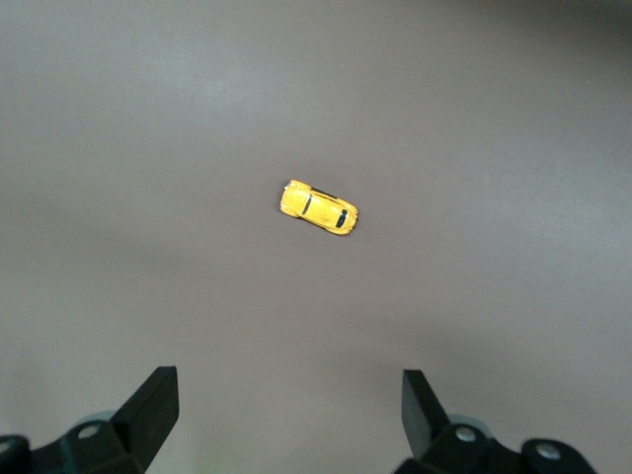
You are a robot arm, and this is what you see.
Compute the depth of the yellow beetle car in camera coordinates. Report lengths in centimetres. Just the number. 50.9
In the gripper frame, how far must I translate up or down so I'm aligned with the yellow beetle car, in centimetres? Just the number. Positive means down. -6.8
